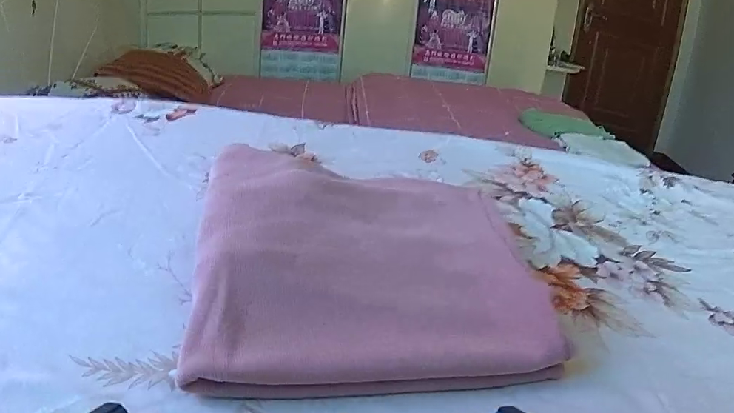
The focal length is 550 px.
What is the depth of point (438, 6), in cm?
243.7
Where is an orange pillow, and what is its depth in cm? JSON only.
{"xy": [160, 72], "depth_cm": 173.5}
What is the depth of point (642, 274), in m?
0.463
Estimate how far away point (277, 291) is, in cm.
35.9
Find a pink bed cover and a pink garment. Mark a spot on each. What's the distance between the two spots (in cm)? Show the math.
Pink bed cover: pixel (402, 103), depth ≈ 180.2 cm
Pink garment: pixel (332, 283), depth ≈ 37.3 cm
Offset in the image plane ≈ 67.4 cm
Depth offset = 180.2 - 37.3 = 142.9 cm
Distance = √(offset in the image plane² + depth offset²) = √(67.4² + 142.9²) = 158.0 cm
